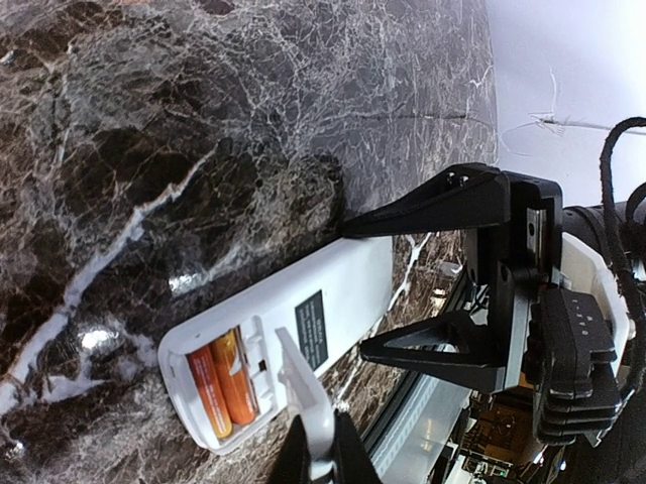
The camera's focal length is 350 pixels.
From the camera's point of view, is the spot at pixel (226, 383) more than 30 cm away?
no

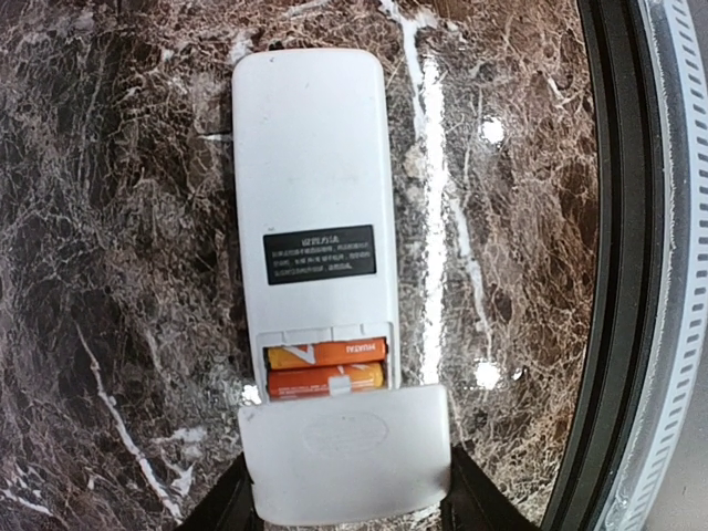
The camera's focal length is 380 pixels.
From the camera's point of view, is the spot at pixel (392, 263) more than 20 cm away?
no

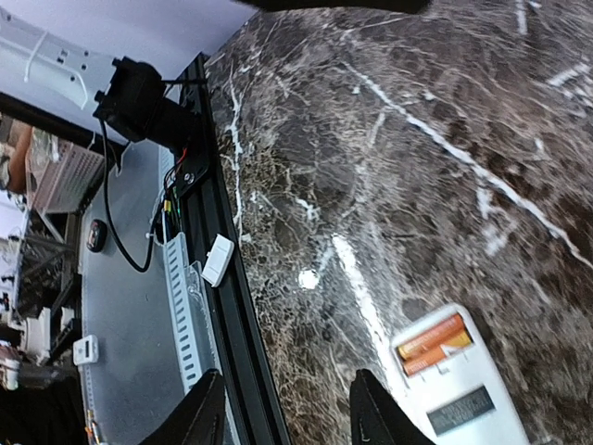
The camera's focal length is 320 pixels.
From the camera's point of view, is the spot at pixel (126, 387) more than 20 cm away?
yes

